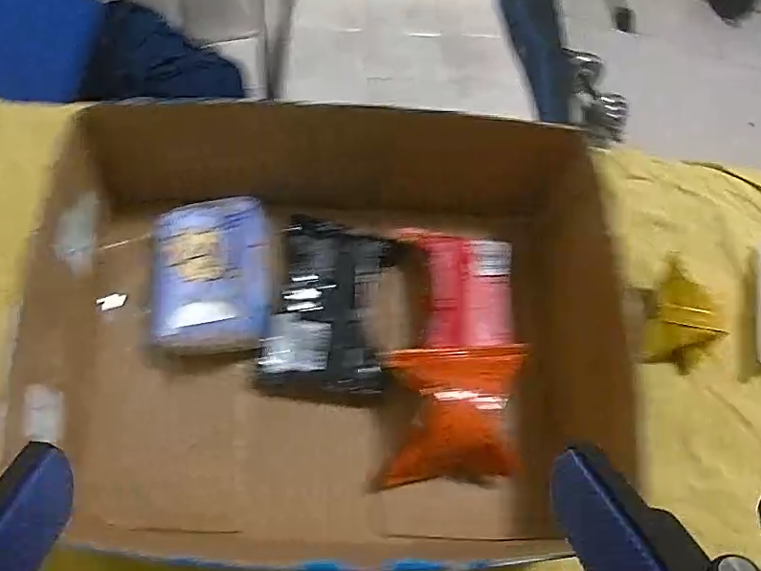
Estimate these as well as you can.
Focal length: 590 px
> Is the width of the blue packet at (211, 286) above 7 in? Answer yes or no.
no
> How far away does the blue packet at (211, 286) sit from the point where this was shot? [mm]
approximately 377 mm
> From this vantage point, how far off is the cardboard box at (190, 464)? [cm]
approximately 36.3 cm
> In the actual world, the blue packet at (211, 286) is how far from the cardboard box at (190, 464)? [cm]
approximately 11.7 cm
